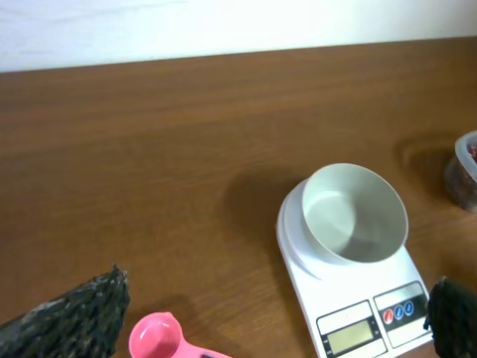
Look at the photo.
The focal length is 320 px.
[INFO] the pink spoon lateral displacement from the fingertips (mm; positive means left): 123
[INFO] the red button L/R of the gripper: right
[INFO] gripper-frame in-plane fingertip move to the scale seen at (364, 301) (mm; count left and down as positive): [-90, 208]
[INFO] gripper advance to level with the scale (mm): 191
